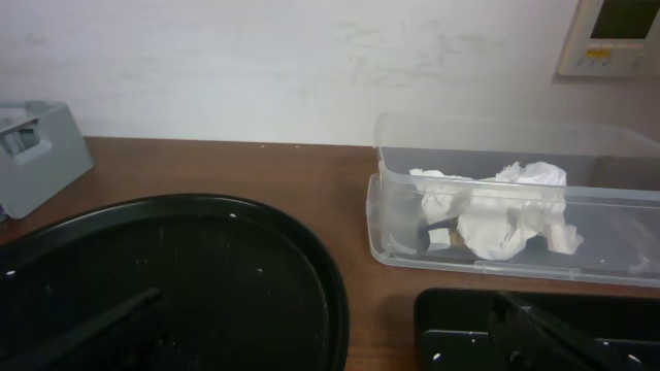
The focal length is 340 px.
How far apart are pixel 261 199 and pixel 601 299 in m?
0.373

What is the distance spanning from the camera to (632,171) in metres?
0.401

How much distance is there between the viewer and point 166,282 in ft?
1.062

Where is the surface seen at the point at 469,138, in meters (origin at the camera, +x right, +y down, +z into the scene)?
(0.196, -0.063, 0.457)

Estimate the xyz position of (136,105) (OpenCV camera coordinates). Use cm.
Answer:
(-34.9, -14.5, 61.0)

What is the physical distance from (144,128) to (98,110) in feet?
0.285

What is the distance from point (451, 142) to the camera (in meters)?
0.463

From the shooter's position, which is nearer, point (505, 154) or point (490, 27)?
point (505, 154)

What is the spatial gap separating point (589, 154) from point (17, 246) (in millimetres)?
696

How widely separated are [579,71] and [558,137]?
0.171 meters

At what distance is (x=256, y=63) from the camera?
0.560 m

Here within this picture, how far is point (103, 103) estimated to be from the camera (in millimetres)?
611

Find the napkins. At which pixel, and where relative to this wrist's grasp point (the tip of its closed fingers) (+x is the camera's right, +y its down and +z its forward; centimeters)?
(495, 210), offset (15.4, -1.1, 21.0)

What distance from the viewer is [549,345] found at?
0.070 metres

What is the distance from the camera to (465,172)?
48.4 cm

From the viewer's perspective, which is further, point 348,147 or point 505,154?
point 348,147

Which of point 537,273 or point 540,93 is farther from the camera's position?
point 540,93

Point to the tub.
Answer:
(414, 223)

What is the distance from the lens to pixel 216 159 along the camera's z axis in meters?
0.573
